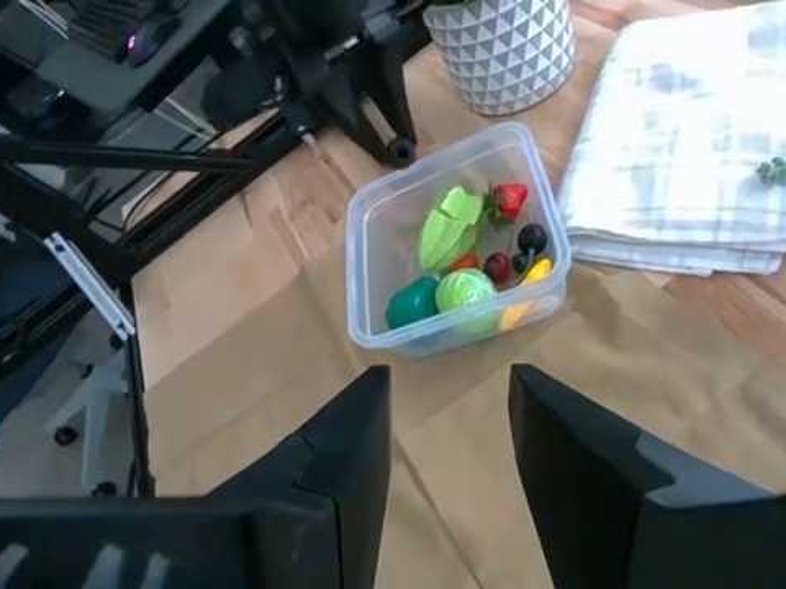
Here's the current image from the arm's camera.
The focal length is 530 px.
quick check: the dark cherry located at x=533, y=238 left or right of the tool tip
Right.

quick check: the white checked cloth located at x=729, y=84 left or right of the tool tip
Right.

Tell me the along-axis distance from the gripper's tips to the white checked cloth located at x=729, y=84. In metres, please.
0.357 m.

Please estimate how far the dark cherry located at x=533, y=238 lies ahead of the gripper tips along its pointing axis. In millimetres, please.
317 mm.

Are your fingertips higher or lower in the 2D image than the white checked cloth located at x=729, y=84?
Lower.

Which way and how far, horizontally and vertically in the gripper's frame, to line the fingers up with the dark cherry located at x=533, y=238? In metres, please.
Right by 0.089 m / down by 0.050 m.

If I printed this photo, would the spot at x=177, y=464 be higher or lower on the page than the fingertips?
Lower.

